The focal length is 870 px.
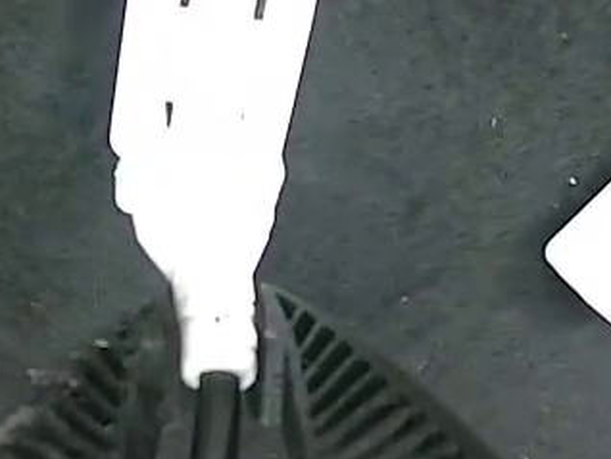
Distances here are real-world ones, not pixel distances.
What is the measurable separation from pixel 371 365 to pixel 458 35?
78mm

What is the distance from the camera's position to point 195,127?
139mm

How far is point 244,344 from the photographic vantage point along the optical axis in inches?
4.95

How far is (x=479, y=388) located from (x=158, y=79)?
0.113 meters

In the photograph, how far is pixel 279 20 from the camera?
0.456ft

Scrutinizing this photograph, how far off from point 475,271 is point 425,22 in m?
0.058

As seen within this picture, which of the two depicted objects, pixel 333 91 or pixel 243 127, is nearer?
pixel 243 127

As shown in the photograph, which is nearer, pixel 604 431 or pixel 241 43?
pixel 241 43

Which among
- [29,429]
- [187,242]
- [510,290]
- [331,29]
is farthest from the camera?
[510,290]

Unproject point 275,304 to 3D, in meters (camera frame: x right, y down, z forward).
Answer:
(-0.004, 0.011, 0.129)

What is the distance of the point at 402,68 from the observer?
16.6 centimetres

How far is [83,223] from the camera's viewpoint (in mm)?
172

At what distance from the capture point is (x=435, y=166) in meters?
0.178

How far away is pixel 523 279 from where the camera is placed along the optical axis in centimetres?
19.5

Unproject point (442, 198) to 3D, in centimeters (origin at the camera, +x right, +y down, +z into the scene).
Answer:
(2.9, -0.6, 18.2)

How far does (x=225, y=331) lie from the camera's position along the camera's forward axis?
126 mm

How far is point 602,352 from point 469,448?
0.123m

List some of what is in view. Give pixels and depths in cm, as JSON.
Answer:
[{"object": "outlet socket", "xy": [225, 81], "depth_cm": 14.0}]
